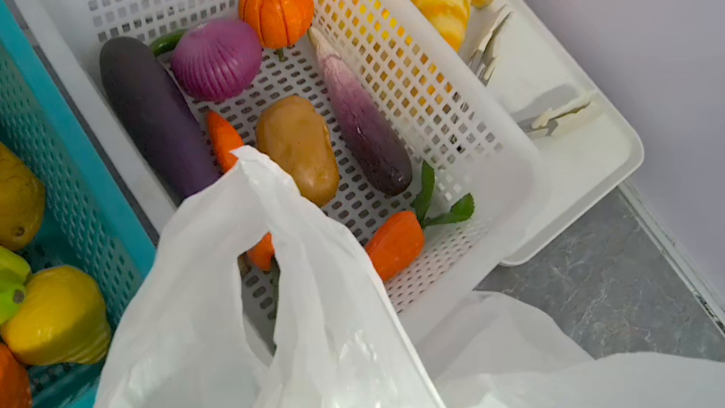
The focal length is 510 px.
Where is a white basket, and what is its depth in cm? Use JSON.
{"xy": [512, 163], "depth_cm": 40.4}
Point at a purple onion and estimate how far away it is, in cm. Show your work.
Pixel: (216, 60)
Edge pixels: (178, 81), (259, 40)
Span in pixels = √((259 - 178)² + (81 - 40)²) = 91 px
Real span ≈ 7.2 cm
Depth = focal length · real span / span in pixels = 510 · 7.2 / 91 = 40.4 cm
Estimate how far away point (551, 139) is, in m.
0.550
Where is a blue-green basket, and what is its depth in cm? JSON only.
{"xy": [49, 84], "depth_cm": 31.1}
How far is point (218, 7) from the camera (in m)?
0.482
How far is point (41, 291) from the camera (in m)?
0.304
